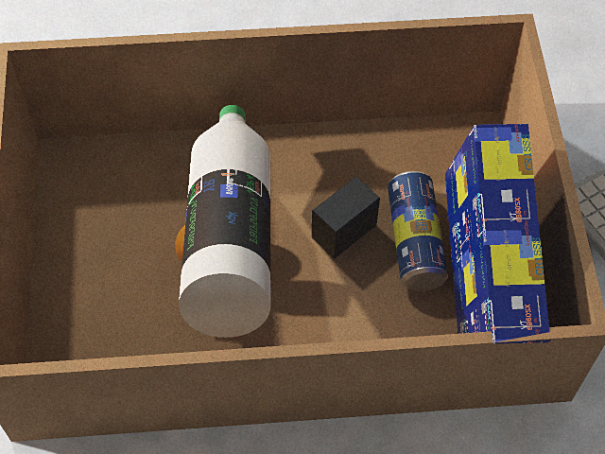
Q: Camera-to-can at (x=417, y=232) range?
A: Around 1.22 m.
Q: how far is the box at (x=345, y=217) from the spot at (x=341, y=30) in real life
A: That's roughly 0.21 m.
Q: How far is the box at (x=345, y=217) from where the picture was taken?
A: 1.22 m from the camera.
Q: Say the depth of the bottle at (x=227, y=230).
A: The bottle at (x=227, y=230) sits about 1.06 m away.
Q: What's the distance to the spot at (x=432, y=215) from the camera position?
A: Its depth is about 1.24 m.
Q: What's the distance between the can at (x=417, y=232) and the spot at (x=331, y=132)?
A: It comes to 0.20 m.
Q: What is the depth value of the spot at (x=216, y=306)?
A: About 1.05 m from the camera.
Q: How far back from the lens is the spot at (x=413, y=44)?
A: I'd estimate 1.25 m.
